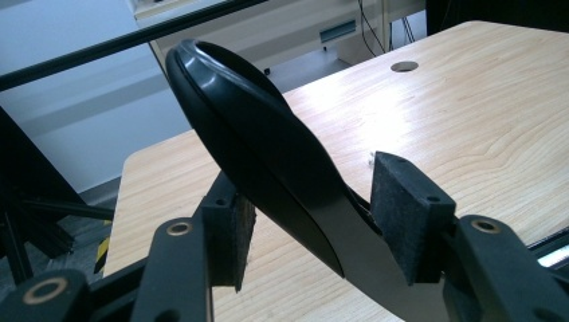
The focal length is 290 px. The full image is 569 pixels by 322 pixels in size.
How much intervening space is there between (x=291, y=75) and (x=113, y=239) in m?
1.932

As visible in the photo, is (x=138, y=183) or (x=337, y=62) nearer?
(x=138, y=183)

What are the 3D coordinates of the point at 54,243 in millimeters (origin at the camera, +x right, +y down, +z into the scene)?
(-980, 352, 1226)

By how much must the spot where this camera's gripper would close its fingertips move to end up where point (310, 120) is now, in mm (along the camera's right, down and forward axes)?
(33, -75, 370)

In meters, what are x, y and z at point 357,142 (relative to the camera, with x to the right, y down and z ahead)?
(0.101, -0.025, 0.408)

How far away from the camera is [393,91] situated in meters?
0.490

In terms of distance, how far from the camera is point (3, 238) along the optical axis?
1062mm

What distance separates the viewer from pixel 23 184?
3.690 feet

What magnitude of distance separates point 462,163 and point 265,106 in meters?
0.336

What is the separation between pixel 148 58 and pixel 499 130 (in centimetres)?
131.9

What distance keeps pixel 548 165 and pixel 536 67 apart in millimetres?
235

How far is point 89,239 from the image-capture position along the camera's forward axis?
130.4 cm

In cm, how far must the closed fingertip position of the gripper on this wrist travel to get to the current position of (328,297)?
17.9

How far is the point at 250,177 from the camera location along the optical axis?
7.5 cm

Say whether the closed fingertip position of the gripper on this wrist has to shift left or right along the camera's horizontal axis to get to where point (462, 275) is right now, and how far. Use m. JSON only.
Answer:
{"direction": "right", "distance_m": 0.029}

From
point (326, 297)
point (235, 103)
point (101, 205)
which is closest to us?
point (235, 103)

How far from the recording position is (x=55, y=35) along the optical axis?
3.633 feet

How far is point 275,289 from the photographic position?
26.9 centimetres

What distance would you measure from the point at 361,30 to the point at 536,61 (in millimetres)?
1273

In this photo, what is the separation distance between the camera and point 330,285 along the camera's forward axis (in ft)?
0.851

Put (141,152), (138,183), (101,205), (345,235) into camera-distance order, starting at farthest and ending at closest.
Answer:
(101,205), (141,152), (138,183), (345,235)

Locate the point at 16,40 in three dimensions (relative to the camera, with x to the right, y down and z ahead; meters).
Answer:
(-0.997, -0.445, 1.077)

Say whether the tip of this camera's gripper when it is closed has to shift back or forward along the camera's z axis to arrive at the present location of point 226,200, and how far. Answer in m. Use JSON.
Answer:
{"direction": "back", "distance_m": 0.038}

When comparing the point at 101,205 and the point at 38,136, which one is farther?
the point at 101,205

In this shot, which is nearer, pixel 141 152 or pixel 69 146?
pixel 141 152

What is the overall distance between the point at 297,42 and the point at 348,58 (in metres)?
0.631

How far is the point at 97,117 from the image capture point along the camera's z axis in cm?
130.8
